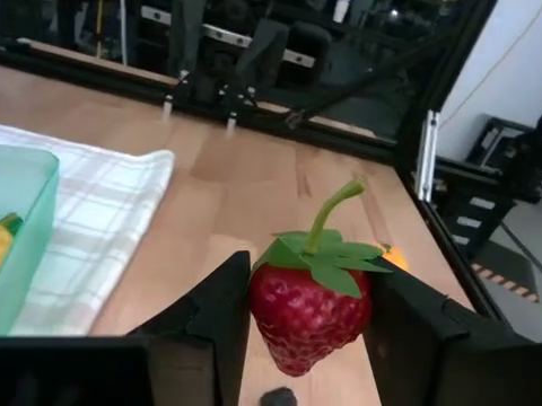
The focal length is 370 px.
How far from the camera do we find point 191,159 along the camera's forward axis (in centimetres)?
48.6

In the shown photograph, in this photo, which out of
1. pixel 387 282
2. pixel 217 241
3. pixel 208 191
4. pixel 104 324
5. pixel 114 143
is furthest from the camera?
pixel 114 143

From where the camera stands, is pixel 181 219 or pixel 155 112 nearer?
pixel 181 219

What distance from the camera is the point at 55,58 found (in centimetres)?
62.5

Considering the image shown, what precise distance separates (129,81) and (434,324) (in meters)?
0.67

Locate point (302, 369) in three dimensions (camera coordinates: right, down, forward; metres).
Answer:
(0.008, 0.044, 0.095)

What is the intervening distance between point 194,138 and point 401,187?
335 mm

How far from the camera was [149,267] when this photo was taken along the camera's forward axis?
305 millimetres

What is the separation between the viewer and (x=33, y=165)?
27.9 cm

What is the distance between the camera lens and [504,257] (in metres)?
2.20

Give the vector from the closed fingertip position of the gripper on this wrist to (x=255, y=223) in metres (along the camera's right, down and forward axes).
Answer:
(-0.027, 0.003, 0.291)

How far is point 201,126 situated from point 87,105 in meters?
0.17

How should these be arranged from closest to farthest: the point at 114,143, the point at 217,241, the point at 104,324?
1. the point at 104,324
2. the point at 217,241
3. the point at 114,143

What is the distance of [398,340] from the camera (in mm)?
75

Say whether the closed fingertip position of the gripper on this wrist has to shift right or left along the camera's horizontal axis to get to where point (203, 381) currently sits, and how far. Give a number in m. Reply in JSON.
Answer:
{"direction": "left", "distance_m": 0.021}

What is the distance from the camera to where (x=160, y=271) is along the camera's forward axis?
305 millimetres

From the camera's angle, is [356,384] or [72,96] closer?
[356,384]

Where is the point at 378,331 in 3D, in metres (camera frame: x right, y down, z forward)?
(0.025, 0.030, 0.085)

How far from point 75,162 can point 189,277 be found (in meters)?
0.20

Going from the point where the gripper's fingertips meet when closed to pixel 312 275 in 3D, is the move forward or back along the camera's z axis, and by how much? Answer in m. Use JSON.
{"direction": "back", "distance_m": 0.022}

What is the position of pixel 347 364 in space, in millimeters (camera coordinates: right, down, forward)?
(58, 123, 275)

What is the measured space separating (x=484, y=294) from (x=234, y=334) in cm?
40.5

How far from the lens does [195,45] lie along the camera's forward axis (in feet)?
1.12

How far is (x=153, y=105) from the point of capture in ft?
1.99

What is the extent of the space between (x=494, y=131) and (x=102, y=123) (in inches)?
130.05

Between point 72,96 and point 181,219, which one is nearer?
point 181,219

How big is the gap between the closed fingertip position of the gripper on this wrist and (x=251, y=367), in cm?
17.2
